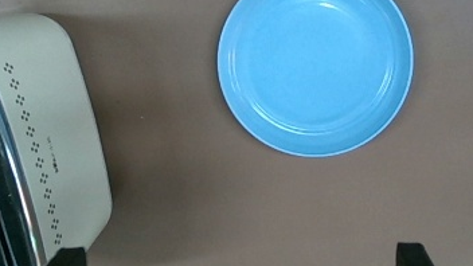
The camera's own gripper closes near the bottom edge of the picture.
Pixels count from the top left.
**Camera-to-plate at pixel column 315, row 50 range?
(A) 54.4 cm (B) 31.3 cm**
A

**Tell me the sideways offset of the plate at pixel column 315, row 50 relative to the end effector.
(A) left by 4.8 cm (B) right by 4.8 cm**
B

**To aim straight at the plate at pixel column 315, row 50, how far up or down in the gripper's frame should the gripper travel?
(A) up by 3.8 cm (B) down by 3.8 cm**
A

